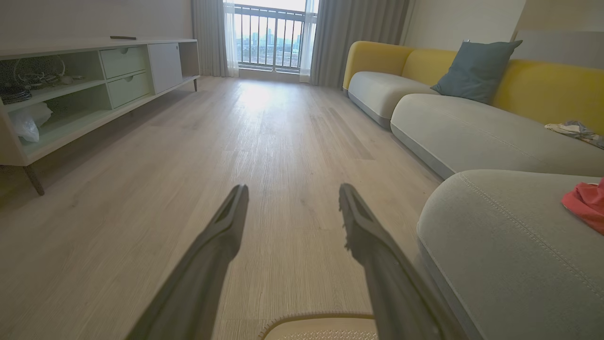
At which pixel can you see the blue-grey cushion, and how far away, in meters? -> 477,71, 1.55 metres
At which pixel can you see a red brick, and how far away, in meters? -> No red brick in view, so I can't say.
